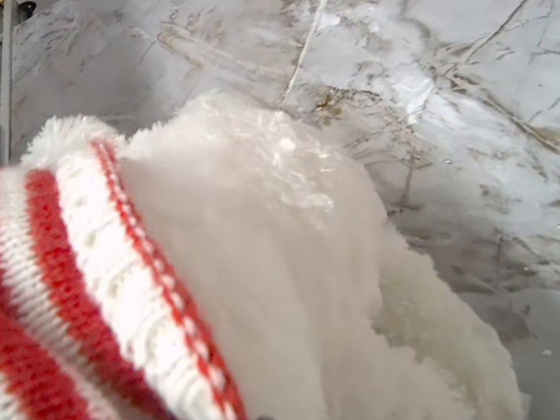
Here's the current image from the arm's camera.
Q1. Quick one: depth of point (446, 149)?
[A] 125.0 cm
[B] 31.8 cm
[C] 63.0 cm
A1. B

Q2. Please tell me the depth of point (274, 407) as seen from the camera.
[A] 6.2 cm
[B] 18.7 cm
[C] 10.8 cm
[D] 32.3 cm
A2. C

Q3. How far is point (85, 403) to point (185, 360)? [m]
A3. 0.017 m

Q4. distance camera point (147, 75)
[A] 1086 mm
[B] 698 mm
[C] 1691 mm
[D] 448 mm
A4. D

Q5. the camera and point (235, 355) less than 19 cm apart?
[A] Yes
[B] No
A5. A

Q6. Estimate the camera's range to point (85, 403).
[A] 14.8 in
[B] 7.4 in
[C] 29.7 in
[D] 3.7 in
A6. D

